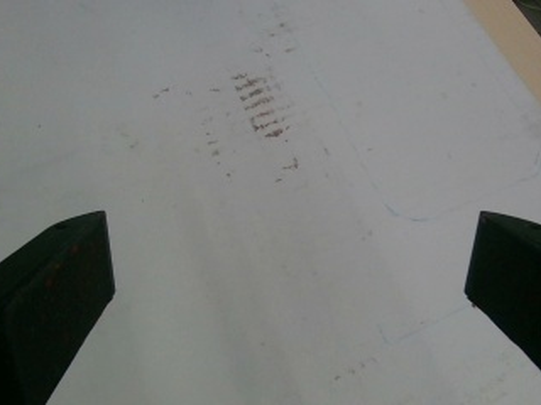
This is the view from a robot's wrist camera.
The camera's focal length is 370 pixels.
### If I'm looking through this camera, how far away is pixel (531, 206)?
0.333 m

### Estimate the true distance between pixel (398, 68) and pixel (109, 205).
0.298 m

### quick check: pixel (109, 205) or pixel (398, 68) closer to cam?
pixel (109, 205)

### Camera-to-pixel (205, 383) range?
0.249 m

